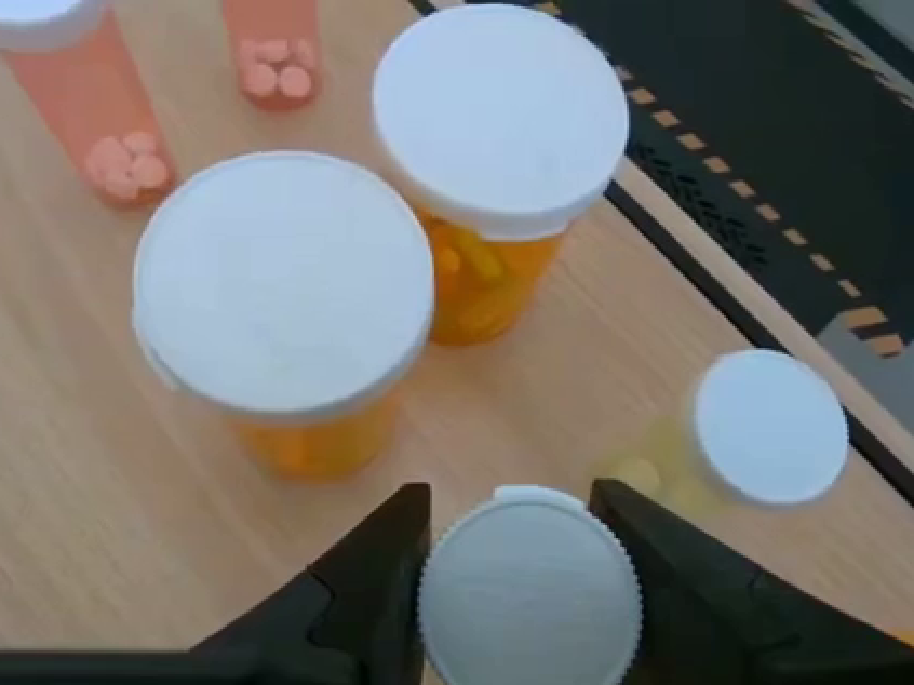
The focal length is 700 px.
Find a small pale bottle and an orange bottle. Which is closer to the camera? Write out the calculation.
Small pale bottle: at (57, 35), depth ≈ 12.6 cm
Orange bottle: at (277, 63), depth ≈ 18.7 cm
Depths: 12.6 < 18.7
Closer: small pale bottle
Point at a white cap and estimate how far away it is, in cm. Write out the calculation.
Location: (500, 100)
Edge pixels: (383, 60), (613, 175)
Apparent size = √((613 - 383)² + (175 - 60)²) = 257 px
True size ≈ 4.4 cm
Distance from the camera = focal length × true size / apparent size = 700 × 4.4 / 257 = 12.0 cm
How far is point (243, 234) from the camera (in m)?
0.10
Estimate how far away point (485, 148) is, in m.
0.12
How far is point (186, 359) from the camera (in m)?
0.10
